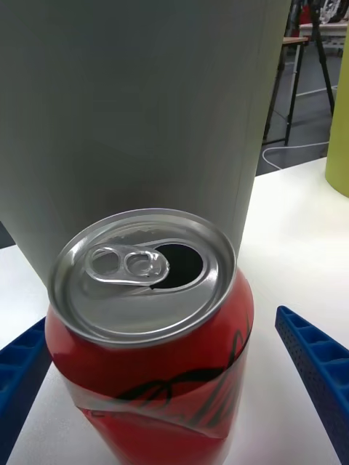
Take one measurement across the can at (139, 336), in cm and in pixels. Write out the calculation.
Physical span ≈ 5.8 cm
Opposite edges: (46, 336), (249, 336)
Apparent span = 249 - 46 = 203 px
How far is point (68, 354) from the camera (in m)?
0.07
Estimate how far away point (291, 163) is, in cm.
218.1
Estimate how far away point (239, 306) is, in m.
0.08
